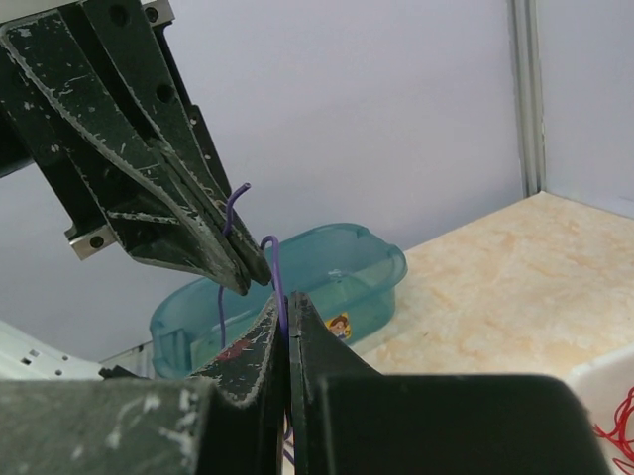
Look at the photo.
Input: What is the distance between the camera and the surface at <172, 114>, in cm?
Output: It's about 16.1 cm away.
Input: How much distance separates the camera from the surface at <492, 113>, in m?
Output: I'd estimate 0.794 m.
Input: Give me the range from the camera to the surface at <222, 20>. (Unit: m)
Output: Maybe 0.605 m.
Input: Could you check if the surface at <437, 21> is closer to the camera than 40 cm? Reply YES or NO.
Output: NO
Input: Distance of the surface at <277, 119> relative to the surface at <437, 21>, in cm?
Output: Estimated: 30.9 cm.
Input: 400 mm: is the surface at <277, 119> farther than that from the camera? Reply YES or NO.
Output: YES
